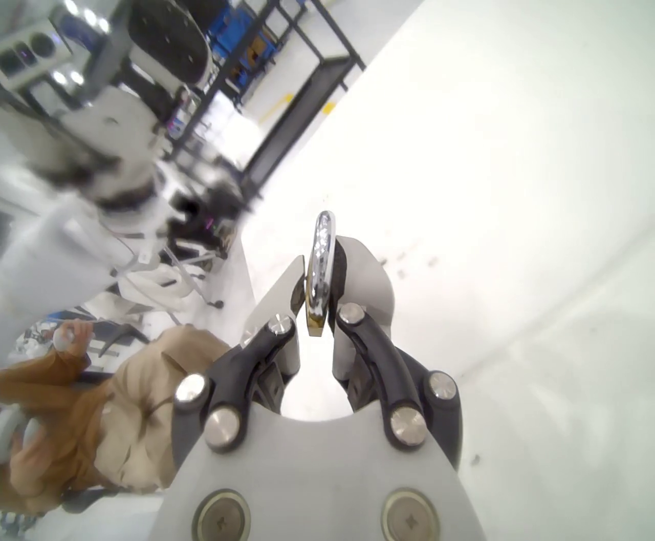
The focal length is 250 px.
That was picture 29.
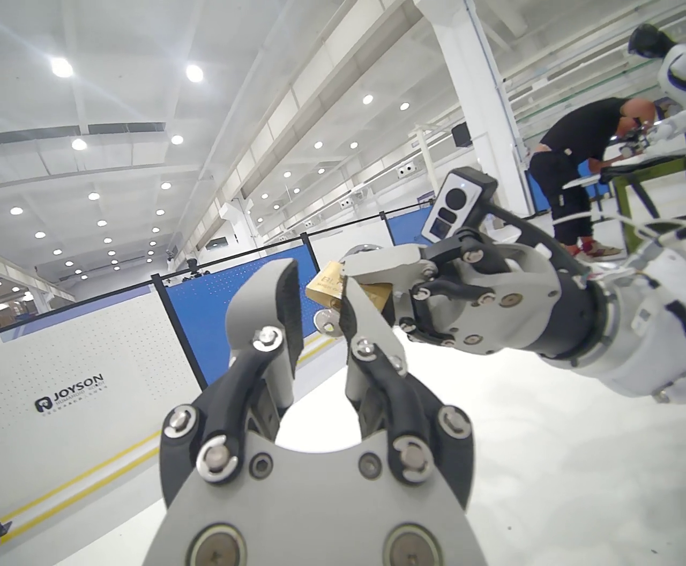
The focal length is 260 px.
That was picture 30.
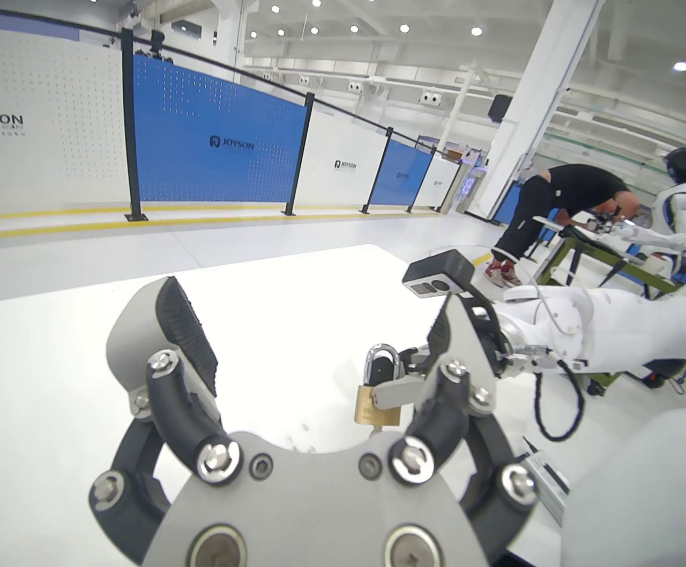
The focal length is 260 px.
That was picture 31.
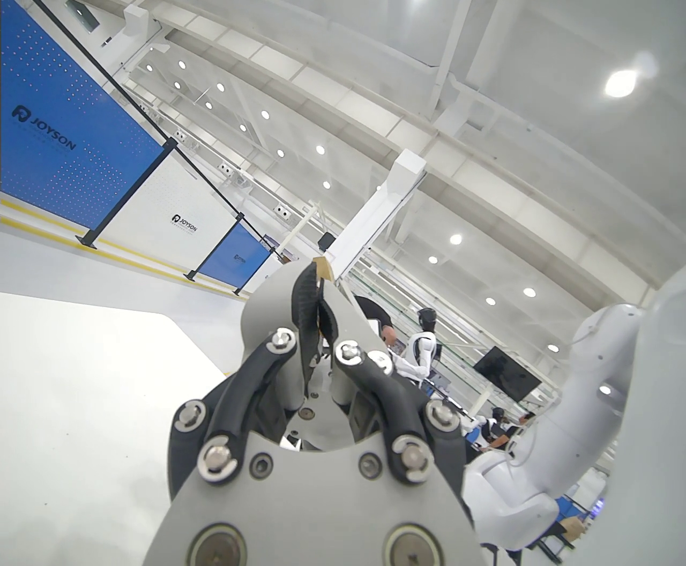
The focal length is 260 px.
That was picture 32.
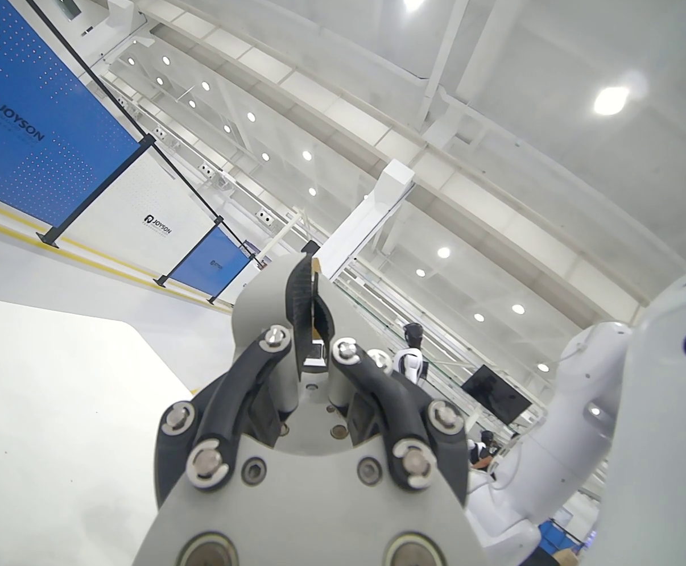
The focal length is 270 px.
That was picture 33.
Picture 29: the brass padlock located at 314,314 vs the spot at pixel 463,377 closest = The brass padlock located at 314,314.
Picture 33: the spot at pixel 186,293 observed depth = 382 cm.
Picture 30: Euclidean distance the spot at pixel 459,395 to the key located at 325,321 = 38 cm.
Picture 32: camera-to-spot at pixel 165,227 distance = 269 cm.
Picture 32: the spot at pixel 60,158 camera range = 155 cm.
